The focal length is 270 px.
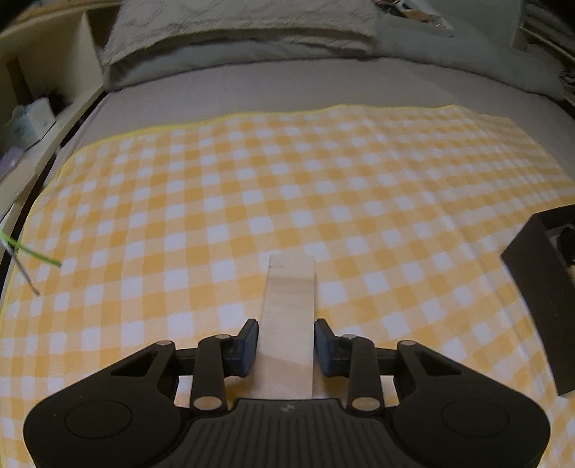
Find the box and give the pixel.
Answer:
(539, 288)

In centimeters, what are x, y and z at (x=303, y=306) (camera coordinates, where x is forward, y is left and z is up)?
(15.5, -0.9, -2.6)

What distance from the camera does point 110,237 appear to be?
219 millimetres

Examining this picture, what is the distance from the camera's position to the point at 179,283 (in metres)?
0.199

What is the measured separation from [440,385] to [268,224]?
20.0 cm

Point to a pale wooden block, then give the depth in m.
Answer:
(289, 317), 0.150 m

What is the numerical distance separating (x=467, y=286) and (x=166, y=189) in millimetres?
319

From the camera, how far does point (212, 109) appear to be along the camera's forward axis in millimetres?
378

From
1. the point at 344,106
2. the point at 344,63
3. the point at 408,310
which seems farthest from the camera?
the point at 344,63

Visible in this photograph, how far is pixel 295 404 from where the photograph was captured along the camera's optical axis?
0.202 feet

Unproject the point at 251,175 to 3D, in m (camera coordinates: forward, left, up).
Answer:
(0.278, 0.039, 0.093)

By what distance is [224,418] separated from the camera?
5.5cm

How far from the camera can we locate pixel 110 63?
39.4 centimetres

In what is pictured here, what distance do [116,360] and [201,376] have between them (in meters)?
0.132

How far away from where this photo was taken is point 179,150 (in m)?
0.300

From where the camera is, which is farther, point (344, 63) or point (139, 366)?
point (344, 63)

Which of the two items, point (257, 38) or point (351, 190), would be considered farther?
point (257, 38)

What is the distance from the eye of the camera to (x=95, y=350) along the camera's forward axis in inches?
6.21

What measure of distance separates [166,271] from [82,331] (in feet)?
0.298
